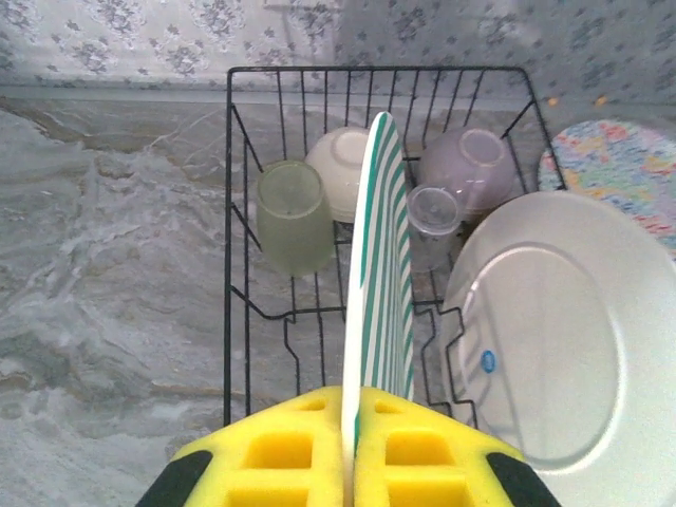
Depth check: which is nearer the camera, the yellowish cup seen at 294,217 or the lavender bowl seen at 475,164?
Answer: yellowish cup
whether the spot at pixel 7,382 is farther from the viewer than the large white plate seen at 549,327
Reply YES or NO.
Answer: YES
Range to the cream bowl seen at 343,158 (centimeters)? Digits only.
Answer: 43.4
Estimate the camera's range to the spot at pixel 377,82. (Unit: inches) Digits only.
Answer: 23.1
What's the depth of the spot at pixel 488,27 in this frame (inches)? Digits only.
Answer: 20.3
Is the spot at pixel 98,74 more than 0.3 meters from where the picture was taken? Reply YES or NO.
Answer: YES
